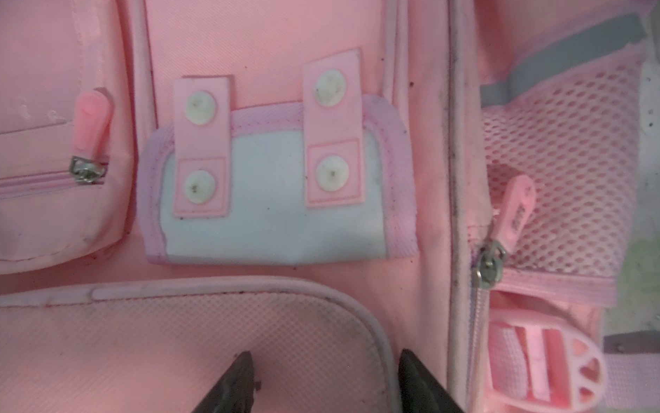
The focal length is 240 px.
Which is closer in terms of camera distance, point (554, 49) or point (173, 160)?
point (554, 49)

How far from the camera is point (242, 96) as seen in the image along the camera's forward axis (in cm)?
10.7

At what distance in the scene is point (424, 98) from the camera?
96mm

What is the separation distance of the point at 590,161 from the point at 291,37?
0.391 feet

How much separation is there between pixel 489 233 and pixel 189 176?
0.125 m

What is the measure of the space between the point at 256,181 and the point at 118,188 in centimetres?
6.9

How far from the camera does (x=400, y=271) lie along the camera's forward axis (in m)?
0.095

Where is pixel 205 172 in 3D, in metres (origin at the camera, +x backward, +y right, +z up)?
(-0.103, -0.055, 0.013)

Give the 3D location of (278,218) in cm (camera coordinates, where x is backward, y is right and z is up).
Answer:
(-10.0, -2.2, -0.5)

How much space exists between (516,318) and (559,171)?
52mm

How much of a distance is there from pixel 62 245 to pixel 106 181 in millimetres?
34

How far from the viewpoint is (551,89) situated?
8.6 cm

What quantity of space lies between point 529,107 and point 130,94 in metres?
0.173

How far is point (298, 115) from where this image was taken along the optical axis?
3.99 inches

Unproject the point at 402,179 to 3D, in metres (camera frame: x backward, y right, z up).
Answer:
(-0.093, 0.028, 0.009)

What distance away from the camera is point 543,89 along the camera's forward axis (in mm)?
87

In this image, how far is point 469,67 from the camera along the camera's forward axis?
0.092 m

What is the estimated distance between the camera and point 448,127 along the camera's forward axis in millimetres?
93

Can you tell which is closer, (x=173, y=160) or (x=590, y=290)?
(x=590, y=290)

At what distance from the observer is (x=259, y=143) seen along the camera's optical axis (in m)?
0.102
